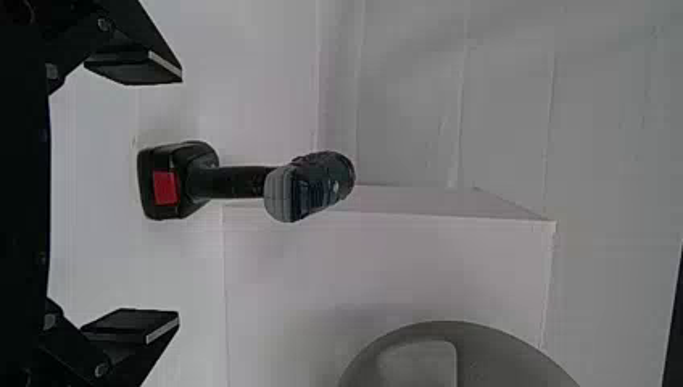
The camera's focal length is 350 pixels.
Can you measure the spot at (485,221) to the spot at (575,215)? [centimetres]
71.3 cm
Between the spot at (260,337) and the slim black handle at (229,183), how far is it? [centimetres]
25.9 cm
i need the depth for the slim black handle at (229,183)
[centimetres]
30.3 cm
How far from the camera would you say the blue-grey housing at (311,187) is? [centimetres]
26.7 cm
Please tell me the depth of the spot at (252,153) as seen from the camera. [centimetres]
54.5 cm
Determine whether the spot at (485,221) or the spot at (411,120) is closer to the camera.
the spot at (485,221)
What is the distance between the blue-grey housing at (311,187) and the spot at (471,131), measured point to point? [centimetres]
80.6 cm
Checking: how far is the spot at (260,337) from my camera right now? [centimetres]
46.5 cm
